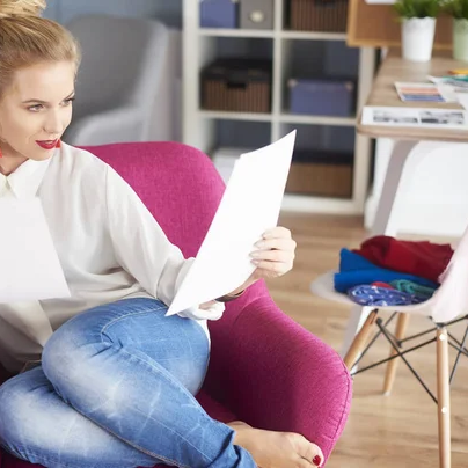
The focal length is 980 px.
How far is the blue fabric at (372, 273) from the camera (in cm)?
207.4
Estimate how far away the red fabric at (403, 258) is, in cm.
210.4
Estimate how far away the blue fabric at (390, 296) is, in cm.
200.0
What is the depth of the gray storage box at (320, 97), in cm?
377.7
